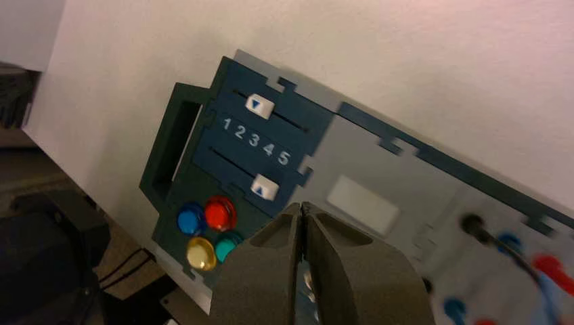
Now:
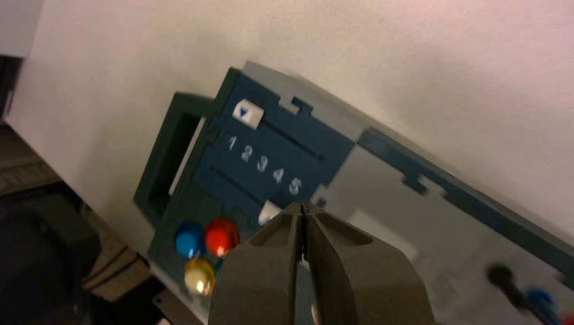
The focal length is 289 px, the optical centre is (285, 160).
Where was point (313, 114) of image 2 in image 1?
[296, 90]
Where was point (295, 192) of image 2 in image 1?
[284, 163]
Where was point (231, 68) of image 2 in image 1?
[223, 57]
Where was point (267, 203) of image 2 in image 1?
[259, 176]
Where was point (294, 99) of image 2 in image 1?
[280, 79]
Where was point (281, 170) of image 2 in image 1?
[270, 145]
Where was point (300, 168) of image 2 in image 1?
[287, 142]
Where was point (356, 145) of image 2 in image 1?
[335, 115]
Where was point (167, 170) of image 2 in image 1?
[170, 156]
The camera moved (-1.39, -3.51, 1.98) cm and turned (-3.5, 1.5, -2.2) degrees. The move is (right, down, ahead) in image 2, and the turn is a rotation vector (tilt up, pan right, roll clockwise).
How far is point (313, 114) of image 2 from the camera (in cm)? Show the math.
In image 1: (296, 90)
Lens distortion: small
Corrected for the turn = (296, 90) rotated by (3.5, -1.5, 2.2) degrees = (292, 71)
Shift in y = 71 - 114 = -43 px
Pixels from centre = 71 - 160 = -89 px
Depth = (focal length * move down - pixels from centre * move ahead) / shift = (289 * (-3.51) - (-89) * 1.98) / (-43) = (-1014.39 - (-176.22)) / (-43) = -838.17 / (-43) = 19.5 cm
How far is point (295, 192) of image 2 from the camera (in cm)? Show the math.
In image 1: (284, 163)
Lens distortion: small
Corrected for the turn = (284, 163) rotated by (3.5, -1.5, 2.2) degrees = (277, 145)
Shift in y = 145 - 192 = -47 px
Pixels from centre = 145 - 160 = -15 px
Depth = (focal length * move down - pixels from centre * move ahead) / shift = (289 * (-3.51) - (-15) * 1.98) / (-47) = (-1014.39 - (-29.7)) / (-47) = -984.69 / (-47) = 21.0 cm
